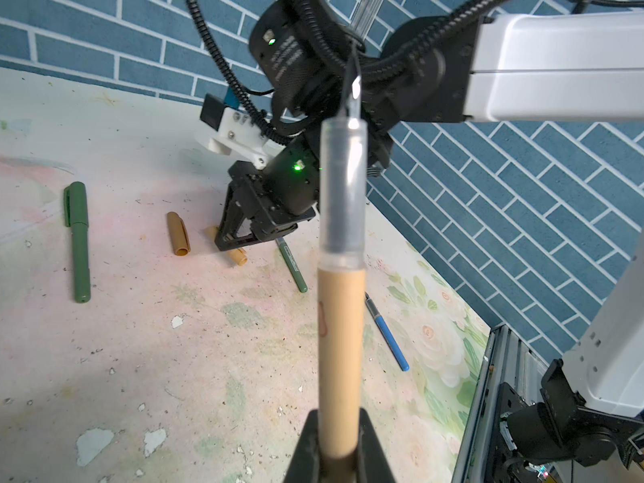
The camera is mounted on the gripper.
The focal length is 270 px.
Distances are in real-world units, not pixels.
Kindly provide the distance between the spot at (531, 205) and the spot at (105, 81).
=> 81.2 centimetres.
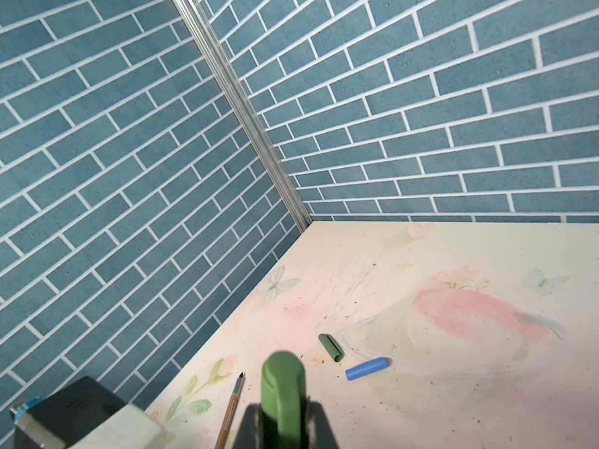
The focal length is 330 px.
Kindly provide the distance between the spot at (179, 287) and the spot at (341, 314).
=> 36.5 centimetres.
